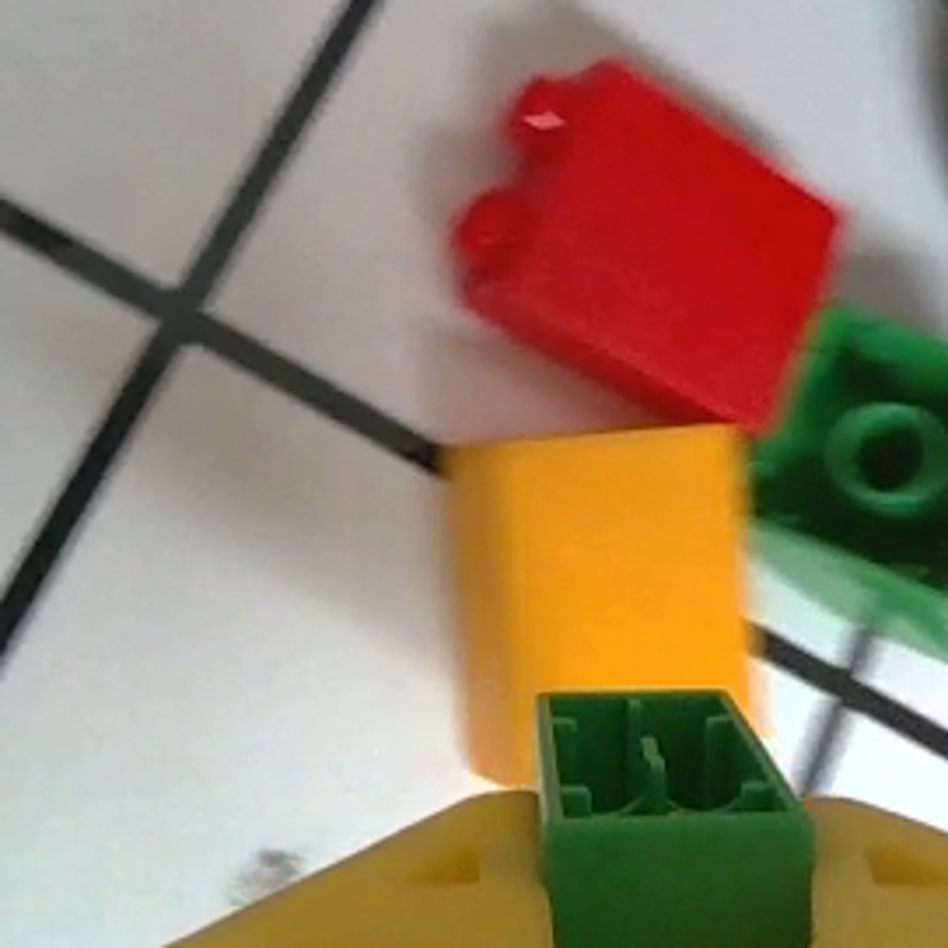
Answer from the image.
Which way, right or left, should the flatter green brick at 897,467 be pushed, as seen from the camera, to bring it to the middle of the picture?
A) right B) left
B
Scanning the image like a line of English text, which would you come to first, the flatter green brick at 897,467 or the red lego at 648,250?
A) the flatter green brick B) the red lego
B
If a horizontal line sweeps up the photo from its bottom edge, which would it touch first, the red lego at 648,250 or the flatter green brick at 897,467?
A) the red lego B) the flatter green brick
B
